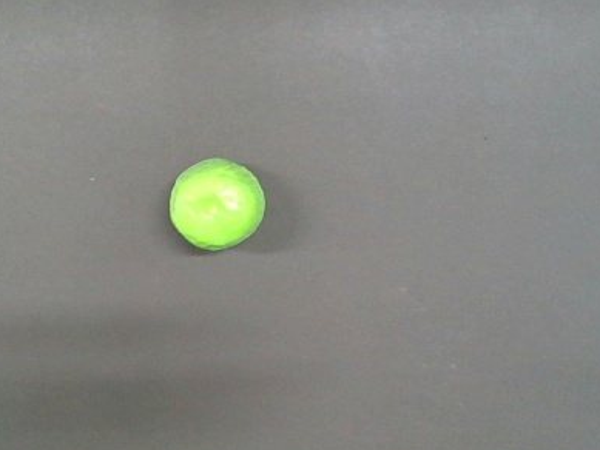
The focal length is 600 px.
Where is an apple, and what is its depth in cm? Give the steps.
Pixel: (218, 205)
Endpoints: (175, 229), (258, 179)
Apparent span = √((258 - 175)² + (229 - 179)²) = 97 px
Physical span ≈ 7.6 cm
Depth = focal length × physical span / apparent span = 600 × 7.6 / 97 = 47.0 cm
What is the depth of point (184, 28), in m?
0.500
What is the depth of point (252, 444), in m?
0.574
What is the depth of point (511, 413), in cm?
55.4
